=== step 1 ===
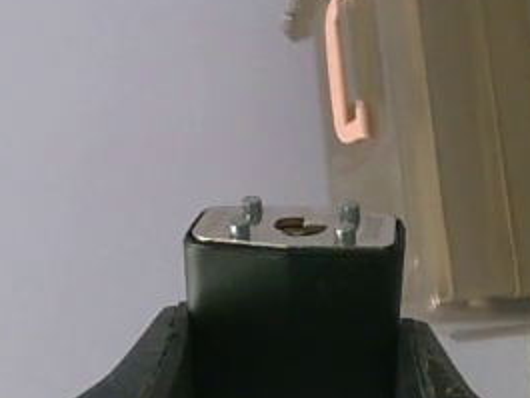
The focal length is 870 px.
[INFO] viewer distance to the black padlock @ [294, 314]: 13.1 cm
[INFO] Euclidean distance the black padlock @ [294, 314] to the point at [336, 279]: 0.9 cm
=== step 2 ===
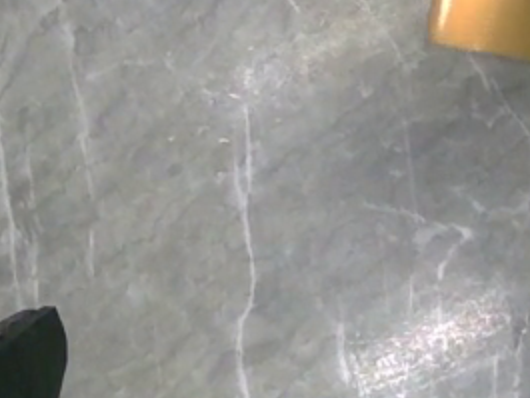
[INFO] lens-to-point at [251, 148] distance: 35.5 cm
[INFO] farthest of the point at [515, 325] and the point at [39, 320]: The point at [515, 325]
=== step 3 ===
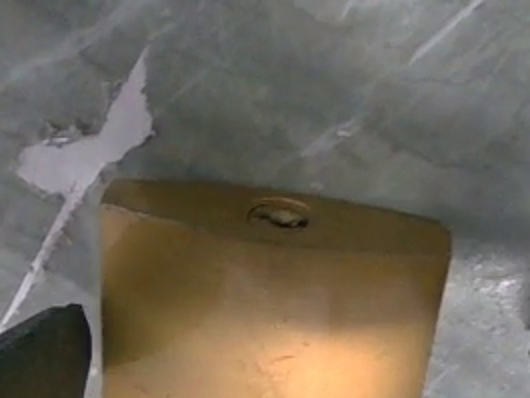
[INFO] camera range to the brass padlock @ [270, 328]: 13.3 cm
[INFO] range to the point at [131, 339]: 14.3 cm
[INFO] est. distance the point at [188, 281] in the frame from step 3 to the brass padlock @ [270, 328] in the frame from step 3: 1.5 cm
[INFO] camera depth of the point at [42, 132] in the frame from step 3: 15.1 cm
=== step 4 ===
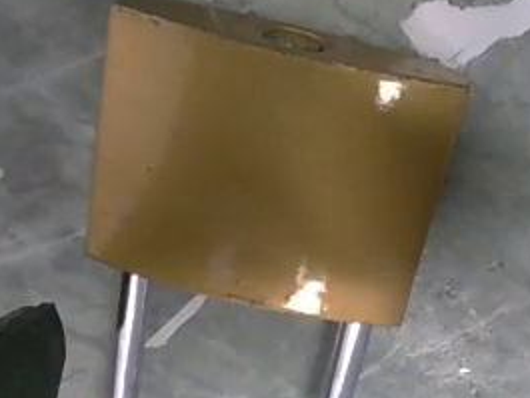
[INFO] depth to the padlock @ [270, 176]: 13.7 cm
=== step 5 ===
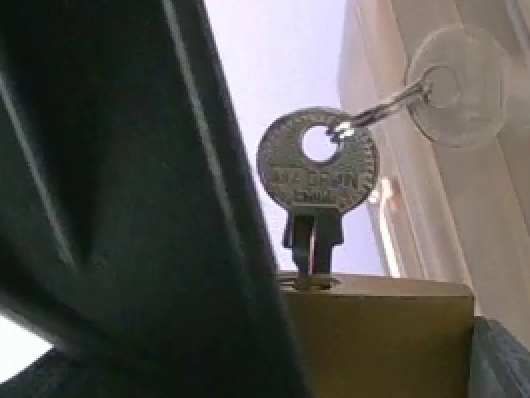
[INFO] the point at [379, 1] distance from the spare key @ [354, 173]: 48.5 cm
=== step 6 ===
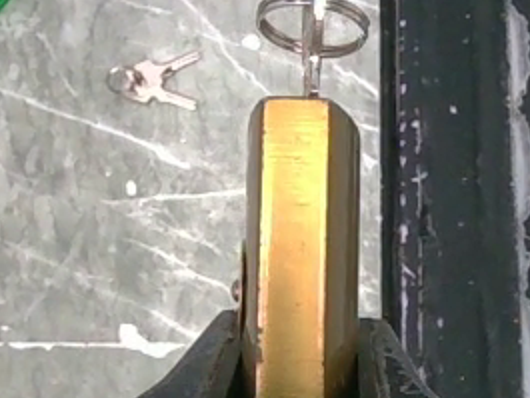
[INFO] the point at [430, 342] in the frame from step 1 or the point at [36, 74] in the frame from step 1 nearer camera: The point at [430, 342] in the frame from step 1
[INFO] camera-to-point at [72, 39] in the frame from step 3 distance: 14.3 cm
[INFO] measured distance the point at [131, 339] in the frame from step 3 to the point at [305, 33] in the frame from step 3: 5.7 cm
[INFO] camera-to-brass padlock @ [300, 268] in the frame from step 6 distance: 10.5 cm
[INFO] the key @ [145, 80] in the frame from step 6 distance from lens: 48.9 cm
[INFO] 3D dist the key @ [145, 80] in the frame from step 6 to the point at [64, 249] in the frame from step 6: 10.2 cm
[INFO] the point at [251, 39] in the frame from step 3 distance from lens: 13.8 cm
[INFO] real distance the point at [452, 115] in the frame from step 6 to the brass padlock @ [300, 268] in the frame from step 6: 38.1 cm
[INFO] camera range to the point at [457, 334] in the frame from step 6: 43.3 cm
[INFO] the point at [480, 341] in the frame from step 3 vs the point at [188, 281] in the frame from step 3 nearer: The point at [188, 281] in the frame from step 3
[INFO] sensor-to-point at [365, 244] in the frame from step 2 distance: 35.3 cm
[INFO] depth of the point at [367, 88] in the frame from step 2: 34.1 cm
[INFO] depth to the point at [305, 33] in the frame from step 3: 13.6 cm
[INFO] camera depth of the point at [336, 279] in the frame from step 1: 12.9 cm
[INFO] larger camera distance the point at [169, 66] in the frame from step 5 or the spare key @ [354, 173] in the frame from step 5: The spare key @ [354, 173] in the frame from step 5
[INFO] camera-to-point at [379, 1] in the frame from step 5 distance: 60.5 cm
